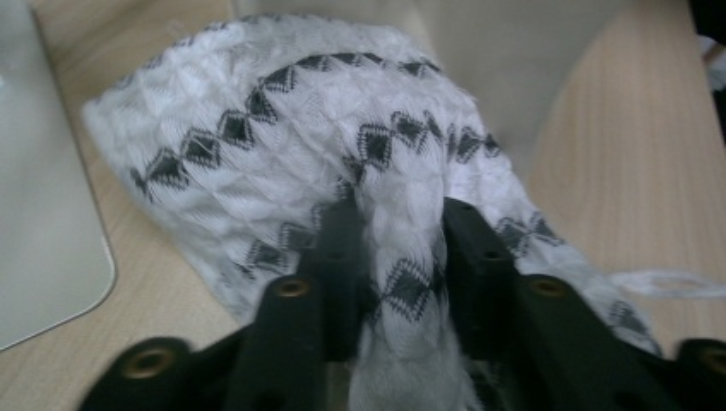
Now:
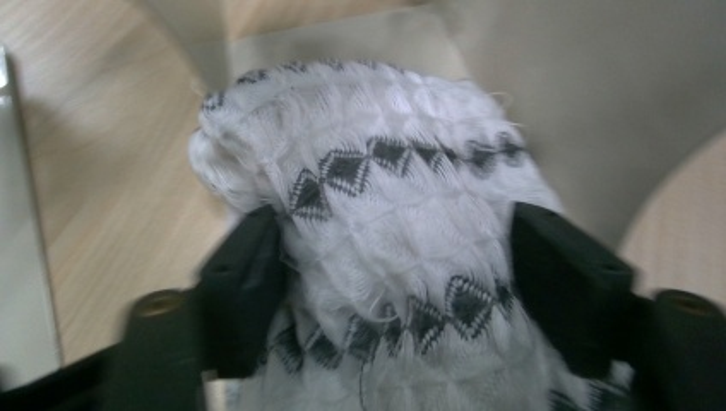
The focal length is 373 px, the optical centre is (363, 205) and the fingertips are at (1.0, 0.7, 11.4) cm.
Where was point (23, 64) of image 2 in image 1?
[47, 18]
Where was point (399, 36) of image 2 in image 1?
[381, 8]
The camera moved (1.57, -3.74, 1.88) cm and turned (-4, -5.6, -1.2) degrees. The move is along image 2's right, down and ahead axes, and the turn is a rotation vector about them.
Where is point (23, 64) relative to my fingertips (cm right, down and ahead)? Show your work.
Match in image 1: (47, 18)
Lens distortion: small
Without the rotation = (47, 18) rotated by (4, 5.6, 1.2) degrees = (99, -6)
Parallax in x = 99 - 23 = 76 px
Pixels from centre = 99 - 363 = -264 px
Depth = (focal length * move right - pixels from centre * move ahead) / parallax = (373 * 1.57 - (-264) * 1.88) / 76 = (585.61 - (-496.32)) / 76 = 1081.93 / 76 = 14.2 cm
Right of the camera ~ -13.1 cm
Down from the camera ~ -5.4 cm
From the fingertips = (right, down, depth) - fingertips = (-13.1, -5.4, 14.2) - (1.0, 0.7, 11.4) = (-14.1, -6.1, 2.8) cm
Would closing now pinch that exact spot? no
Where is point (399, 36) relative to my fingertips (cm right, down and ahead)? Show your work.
Match in image 1: (381, 8)
Lens distortion: small
Without the rotation = (381, 8) rotated by (4, 5.6, 1.2) degrees = (424, -28)
Parallax in y = -28 - 36 = -64 px
Pixels from centre = -28 - 205 = -233 px
Depth = (focal length * move down - pixels from centre * move ahead) / parallax = (373 * (-3.74) - (-233) * 1.88) / (-64) = (-1395.02 - (-438.04)) / (-64) = -956.98 / (-64) = 15.0 cm
Right of the camera = (x - centre x) * depth / focal length = (399 - 363) * 15.0 / 373 = 1.4 cm
Down from the camera = (y - centre y) * depth / focal length = (36 - 205) * 15.0 / 373 = -6.8 cm
From the fingertips = (right, down, depth) - fingertips = (1.4, -6.8, 15.0) - (1.0, 0.7, 11.4) = (0.4, -7.5, 3.6) cm
Would closing now pinch that exact spot? no
